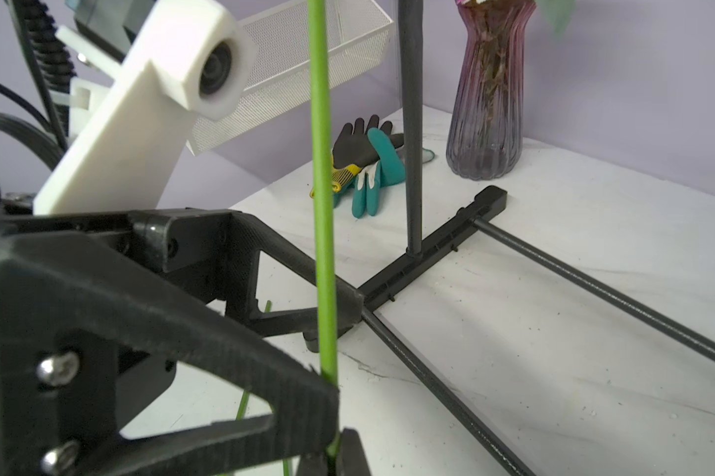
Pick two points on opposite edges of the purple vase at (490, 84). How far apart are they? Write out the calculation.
Actual span: about 7.9 cm
Edge pixels: (459, 82), (522, 87)
Span in pixels = sqrt((522 - 459)^2 + (87 - 82)^2) = 63 px
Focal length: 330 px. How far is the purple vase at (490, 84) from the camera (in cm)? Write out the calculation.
Depth = focal length * actual span / span in pixels = 330 * 7.9 / 63 = 41.4 cm
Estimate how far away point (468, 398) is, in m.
0.299
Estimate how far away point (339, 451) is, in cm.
8.4
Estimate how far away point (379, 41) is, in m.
0.479
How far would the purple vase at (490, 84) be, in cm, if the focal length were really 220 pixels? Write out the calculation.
Depth = focal length * actual span / span in pixels = 220 * 7.9 / 63 = 27.6 cm
